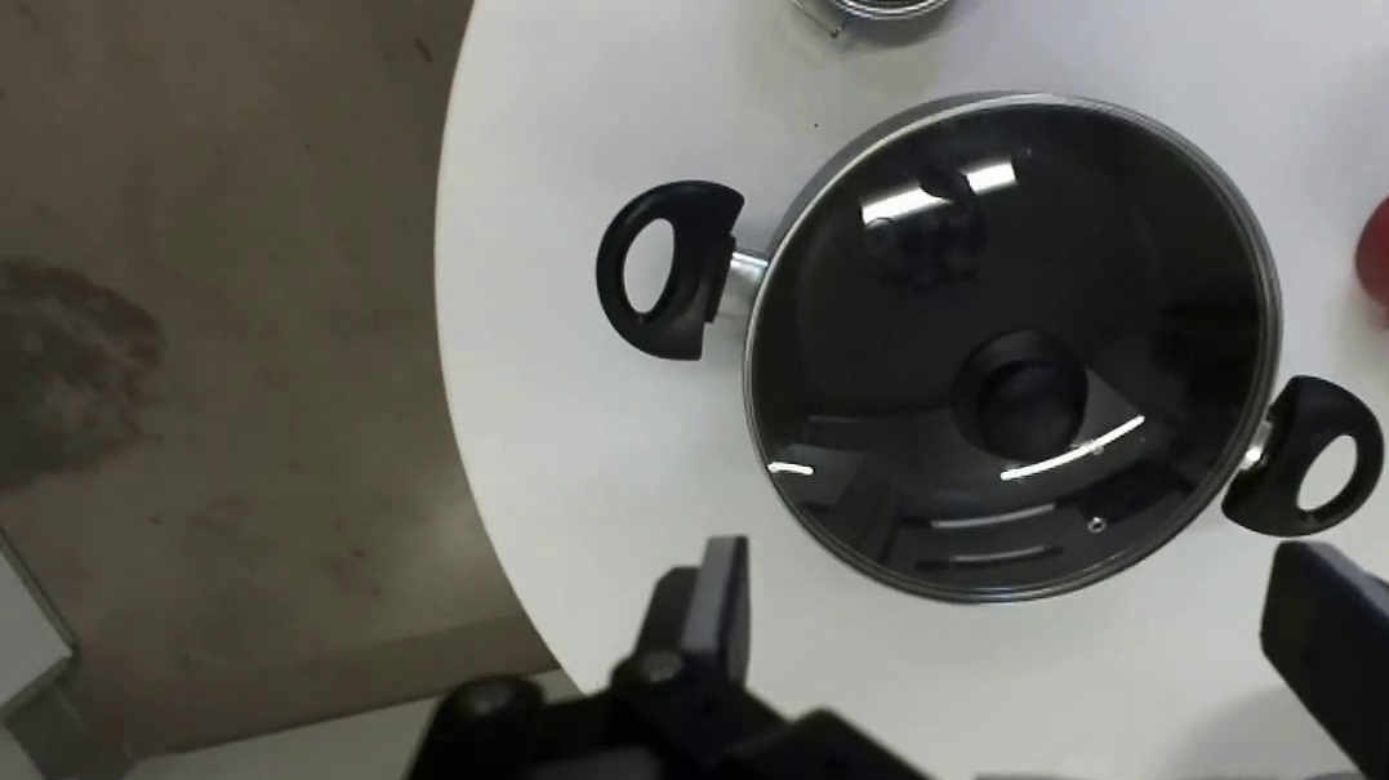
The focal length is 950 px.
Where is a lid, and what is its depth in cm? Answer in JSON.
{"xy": [890, 335], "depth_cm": 51.0}
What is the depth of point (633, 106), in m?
0.495
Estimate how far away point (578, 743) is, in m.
0.109
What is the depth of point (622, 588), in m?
0.620
